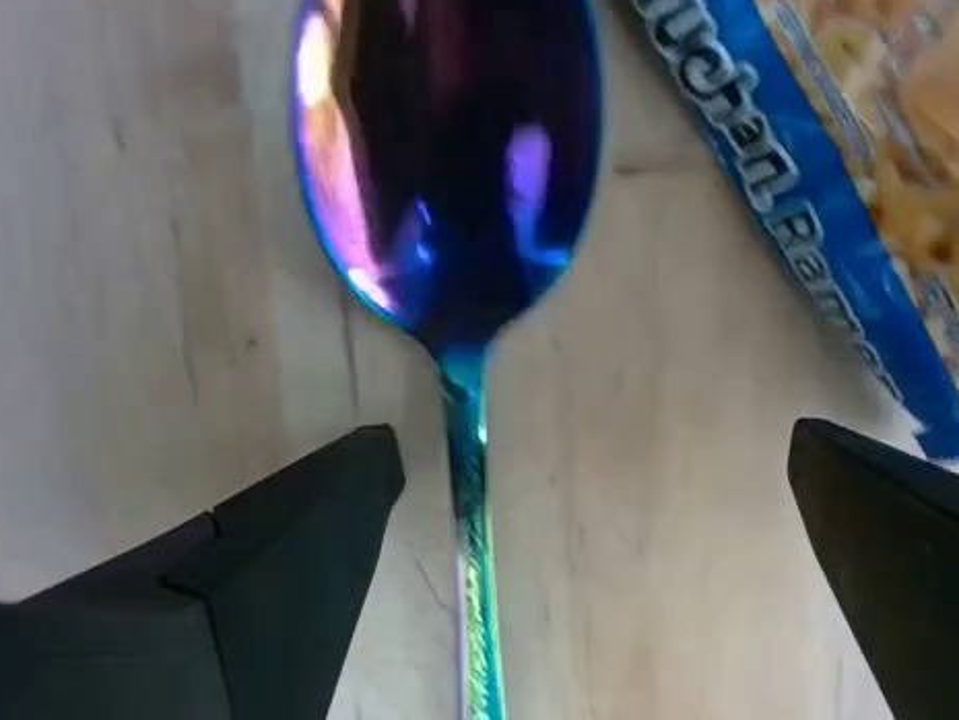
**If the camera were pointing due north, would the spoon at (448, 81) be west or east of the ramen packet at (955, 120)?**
west

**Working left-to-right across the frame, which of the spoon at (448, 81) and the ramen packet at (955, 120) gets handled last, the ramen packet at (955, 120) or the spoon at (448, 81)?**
the ramen packet

